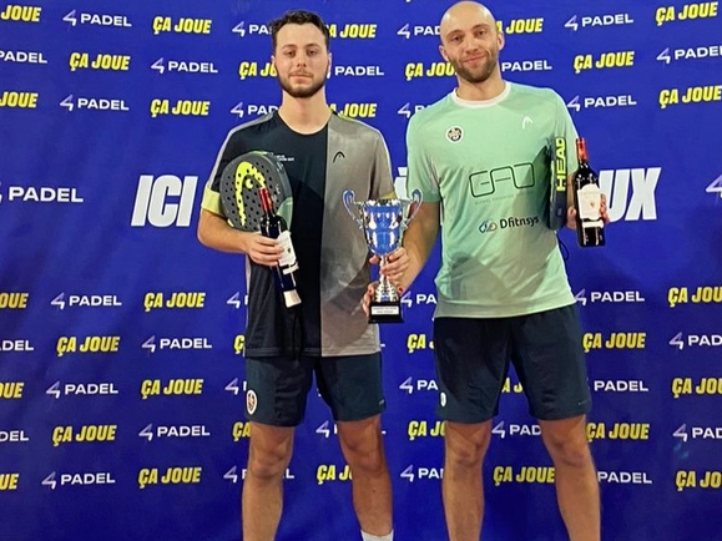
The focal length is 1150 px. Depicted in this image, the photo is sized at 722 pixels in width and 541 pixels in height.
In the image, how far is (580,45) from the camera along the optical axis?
382 centimetres

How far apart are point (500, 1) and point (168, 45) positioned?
1.11 metres

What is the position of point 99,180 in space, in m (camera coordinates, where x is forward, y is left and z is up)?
(3.72, 0.85, 0.29)

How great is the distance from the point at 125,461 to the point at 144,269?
0.64 metres

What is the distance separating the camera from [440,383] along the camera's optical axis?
10.9 feet

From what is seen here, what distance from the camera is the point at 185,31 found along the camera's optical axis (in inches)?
149

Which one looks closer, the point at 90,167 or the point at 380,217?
the point at 380,217

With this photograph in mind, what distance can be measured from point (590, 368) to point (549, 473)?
37cm

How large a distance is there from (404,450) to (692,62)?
1571 mm

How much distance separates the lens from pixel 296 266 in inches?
122

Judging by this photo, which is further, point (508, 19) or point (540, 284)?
point (508, 19)

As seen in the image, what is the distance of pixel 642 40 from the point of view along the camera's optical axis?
377 centimetres

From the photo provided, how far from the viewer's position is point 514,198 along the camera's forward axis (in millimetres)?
3232

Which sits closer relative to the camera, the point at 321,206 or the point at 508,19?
the point at 321,206

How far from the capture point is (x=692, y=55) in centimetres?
371

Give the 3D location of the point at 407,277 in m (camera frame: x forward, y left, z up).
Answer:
(3.13, -0.12, -0.02)

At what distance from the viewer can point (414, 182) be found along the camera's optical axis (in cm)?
335

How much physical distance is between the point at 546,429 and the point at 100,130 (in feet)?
5.56

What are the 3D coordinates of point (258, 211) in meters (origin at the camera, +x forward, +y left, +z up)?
(3.16, 0.28, 0.16)

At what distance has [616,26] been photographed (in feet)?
12.5

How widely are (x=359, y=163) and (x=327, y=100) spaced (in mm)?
677
